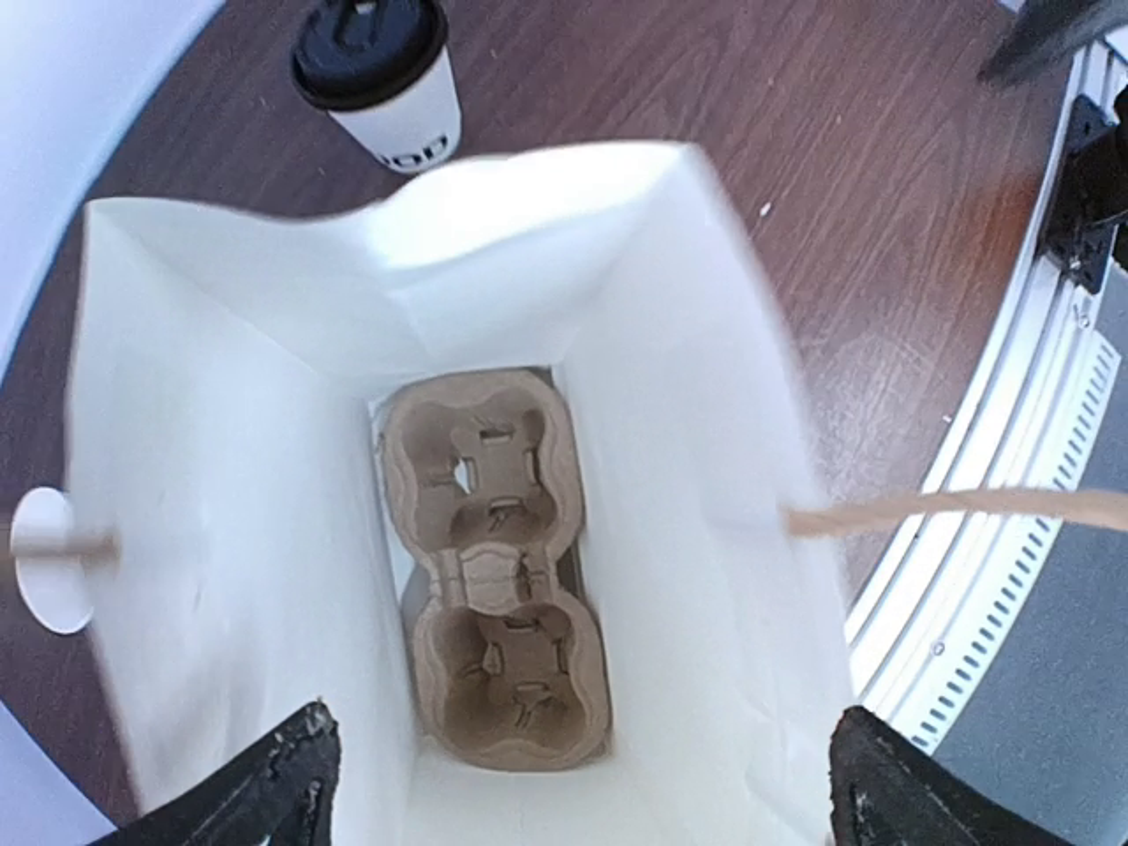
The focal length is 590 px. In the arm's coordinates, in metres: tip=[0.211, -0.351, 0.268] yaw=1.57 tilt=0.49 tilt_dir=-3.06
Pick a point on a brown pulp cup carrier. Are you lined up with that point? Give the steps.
Brown pulp cup carrier: at (506, 647)
Going straight down, the gripper lands at: (604, 558)
Gap right in the picture ≈ -0.058 m
Gap up in the picture ≈ -0.053 m
Picture right, in the arm's axes = (cos(yaw), sin(yaw)) = (cos(1.57), sin(1.57)) = (0.001, 1.000)
Picture up, in the arm's axes = (-sin(yaw), cos(yaw)) = (-1.000, 0.001)
Move = gap right × picture right + gap up × picture up = -0.058 × (0.001, 1.000) + (-0.053) × (-1.000, 0.001) = (0.053, -0.058) m
New position = tip + move = (0.211, -0.351) + (0.053, -0.058) = (0.264, -0.409) m
Length of the move = √(0.053² + (-0.058)²) = 0.079 m
Lined up (within 0.02 m)? 0.079 ≥ 0.02, so no
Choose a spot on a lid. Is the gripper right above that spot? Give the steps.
Lid: at (362, 53)
Going straight down, the gripper lands at: (604, 558)
Gap right in the picture ≈ -0.120 m
Gap up in the picture ≈ 0.256 m
Picture right, in the arm's axes = (cos(yaw), sin(yaw)) = (cos(1.57), sin(1.57)) = (0.001, 1.000)
Picture up, in the arm's axes = (-sin(yaw), cos(yaw)) = (-1.000, 0.001)
Move = gap right × picture right + gap up × picture up = -0.120 × (0.001, 1.000) + 0.256 × (-1.000, 0.001) = (-0.256, -0.120) m
New position = tip + move = (0.211, -0.351) + (-0.256, -0.120) = (-0.045, -0.471) m
Length of the move = √((-0.256)² + (-0.120)²) = 0.283 m
Lined up (within 0.02 m)? 0.283 ≥ 0.02, so no
